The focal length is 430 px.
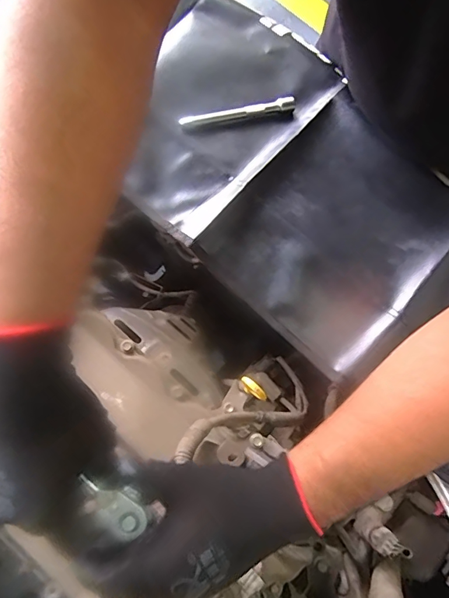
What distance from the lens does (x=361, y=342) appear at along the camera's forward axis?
0.496 m

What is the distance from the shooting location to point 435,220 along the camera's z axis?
0.521 metres

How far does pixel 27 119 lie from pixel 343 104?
44.1 centimetres

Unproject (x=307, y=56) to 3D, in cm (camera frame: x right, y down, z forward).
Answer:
(11.0, -32.3, 57.5)

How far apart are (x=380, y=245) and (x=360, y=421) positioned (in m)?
0.280

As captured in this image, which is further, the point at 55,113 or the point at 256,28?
the point at 256,28

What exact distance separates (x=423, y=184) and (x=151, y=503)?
475 millimetres

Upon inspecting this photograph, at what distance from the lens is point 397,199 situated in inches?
21.10

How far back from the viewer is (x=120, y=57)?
250mm

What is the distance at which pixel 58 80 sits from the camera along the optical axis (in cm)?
22.9

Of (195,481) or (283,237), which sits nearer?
(195,481)

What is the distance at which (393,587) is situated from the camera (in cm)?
48.5

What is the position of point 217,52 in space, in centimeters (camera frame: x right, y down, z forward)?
(-1.0, -32.6, 57.2)

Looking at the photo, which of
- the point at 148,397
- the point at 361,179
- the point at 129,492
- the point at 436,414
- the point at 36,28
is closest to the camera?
the point at 36,28

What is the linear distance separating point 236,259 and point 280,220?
0.073 m

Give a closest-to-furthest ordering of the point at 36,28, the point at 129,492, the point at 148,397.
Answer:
the point at 36,28 → the point at 129,492 → the point at 148,397

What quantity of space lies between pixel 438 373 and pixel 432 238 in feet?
0.897

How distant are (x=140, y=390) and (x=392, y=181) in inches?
15.56

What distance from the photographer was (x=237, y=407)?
50.4 centimetres

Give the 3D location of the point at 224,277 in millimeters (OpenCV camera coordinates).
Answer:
(0, -25, 503)

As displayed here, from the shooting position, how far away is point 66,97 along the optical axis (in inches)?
9.12

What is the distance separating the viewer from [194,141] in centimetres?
54.8

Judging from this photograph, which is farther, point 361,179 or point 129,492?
point 361,179
